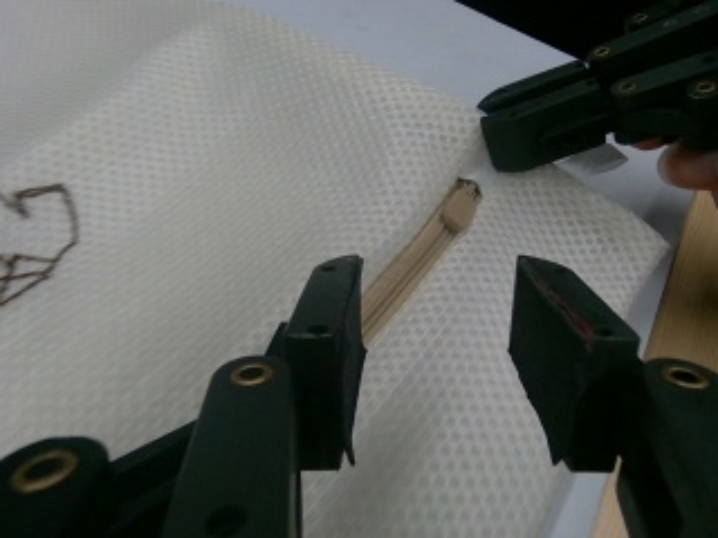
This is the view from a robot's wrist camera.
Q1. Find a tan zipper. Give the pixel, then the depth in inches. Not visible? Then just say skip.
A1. (409, 263), 6.8 inches

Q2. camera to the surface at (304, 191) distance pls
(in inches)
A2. 7.7 inches

